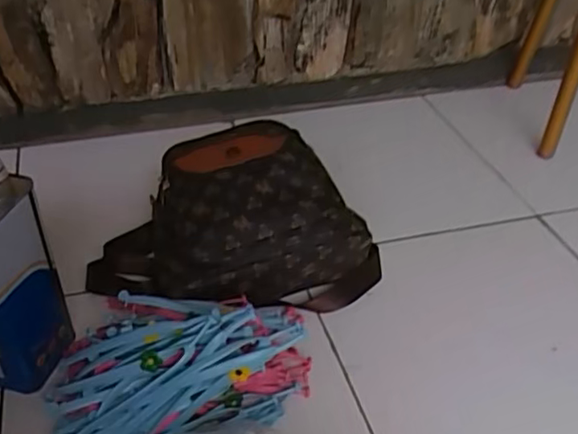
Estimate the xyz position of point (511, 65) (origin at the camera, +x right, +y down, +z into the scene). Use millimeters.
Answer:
(433, -296, 1236)

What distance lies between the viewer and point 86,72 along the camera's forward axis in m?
1.001

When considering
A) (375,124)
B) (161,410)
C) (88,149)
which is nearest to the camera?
(161,410)

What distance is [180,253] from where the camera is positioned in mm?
726

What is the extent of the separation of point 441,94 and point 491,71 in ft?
0.373

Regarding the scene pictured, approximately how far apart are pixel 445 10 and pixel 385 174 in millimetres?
314

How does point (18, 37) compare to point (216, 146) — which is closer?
point (216, 146)

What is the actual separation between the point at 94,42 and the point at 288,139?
41.8 cm

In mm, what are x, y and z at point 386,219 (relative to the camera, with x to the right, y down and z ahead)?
(195, 6, 1246)

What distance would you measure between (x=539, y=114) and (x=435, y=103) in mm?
201

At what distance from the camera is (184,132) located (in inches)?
43.33

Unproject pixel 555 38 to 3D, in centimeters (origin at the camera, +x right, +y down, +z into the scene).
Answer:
(50.5, -33.9, 121.5)

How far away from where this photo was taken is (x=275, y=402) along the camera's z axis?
664 mm

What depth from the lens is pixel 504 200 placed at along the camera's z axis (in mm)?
1271

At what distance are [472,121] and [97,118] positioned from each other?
2.351ft

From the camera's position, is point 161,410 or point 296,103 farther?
point 296,103

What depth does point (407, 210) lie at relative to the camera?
1.237 metres

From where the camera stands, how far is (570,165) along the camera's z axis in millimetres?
1319

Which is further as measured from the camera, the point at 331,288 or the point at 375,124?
the point at 375,124

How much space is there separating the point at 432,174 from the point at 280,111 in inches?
13.36

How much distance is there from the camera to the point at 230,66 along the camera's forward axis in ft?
3.593

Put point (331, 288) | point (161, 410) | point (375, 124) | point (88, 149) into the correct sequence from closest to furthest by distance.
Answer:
1. point (161, 410)
2. point (331, 288)
3. point (88, 149)
4. point (375, 124)

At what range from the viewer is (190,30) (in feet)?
3.319
